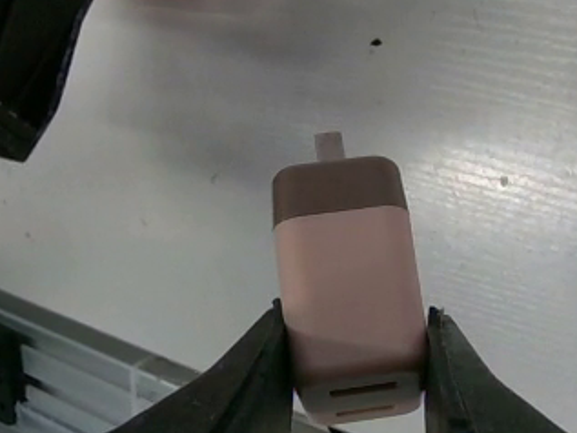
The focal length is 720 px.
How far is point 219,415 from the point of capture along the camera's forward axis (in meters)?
0.092

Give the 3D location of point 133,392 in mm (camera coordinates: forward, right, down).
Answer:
(428, -89, 103)

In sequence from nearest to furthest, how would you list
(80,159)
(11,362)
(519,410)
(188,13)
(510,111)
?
(519,410)
(510,111)
(188,13)
(80,159)
(11,362)

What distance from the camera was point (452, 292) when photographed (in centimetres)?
28.7

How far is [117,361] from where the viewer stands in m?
0.432

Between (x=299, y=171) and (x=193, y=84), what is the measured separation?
215mm

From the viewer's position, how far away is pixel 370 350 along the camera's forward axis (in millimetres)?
127

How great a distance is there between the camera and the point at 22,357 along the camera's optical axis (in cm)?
49.1

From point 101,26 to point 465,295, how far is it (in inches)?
8.88

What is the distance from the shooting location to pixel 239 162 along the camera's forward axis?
0.340 meters

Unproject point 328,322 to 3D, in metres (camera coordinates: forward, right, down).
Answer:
(0.129, 0.007, 0.019)

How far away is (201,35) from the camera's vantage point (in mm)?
335

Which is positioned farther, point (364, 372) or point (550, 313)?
point (550, 313)

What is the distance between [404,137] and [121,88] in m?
0.162

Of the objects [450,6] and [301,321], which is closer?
[301,321]

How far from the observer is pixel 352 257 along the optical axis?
0.132 meters

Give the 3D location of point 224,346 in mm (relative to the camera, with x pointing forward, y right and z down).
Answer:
(376, -32, 68)

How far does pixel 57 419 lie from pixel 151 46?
0.264 m

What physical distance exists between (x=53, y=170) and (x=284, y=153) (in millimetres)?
166

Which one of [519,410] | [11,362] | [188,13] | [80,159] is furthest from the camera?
[11,362]

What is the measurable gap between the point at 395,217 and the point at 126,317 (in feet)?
1.015

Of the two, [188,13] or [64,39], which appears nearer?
[64,39]

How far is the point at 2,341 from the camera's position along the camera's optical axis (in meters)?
0.483
